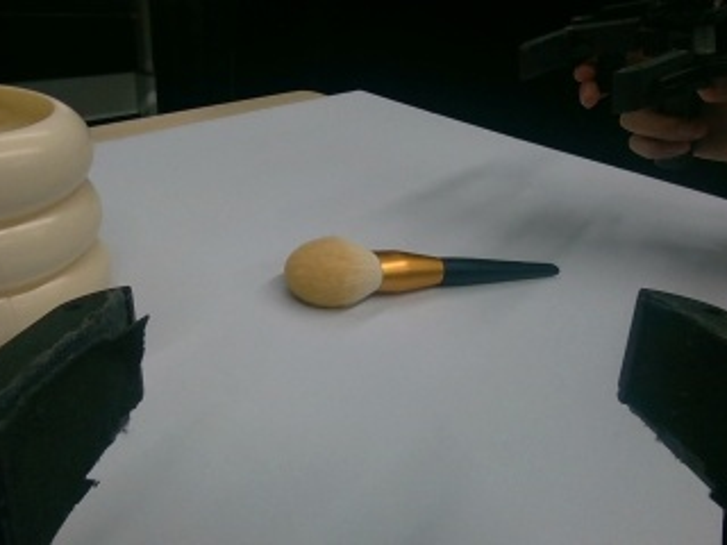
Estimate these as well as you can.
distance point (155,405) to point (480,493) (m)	0.143
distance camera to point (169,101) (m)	1.884
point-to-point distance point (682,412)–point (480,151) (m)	0.529
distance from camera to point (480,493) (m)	0.204
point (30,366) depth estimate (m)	0.057
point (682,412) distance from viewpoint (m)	0.078
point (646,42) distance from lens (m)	0.337
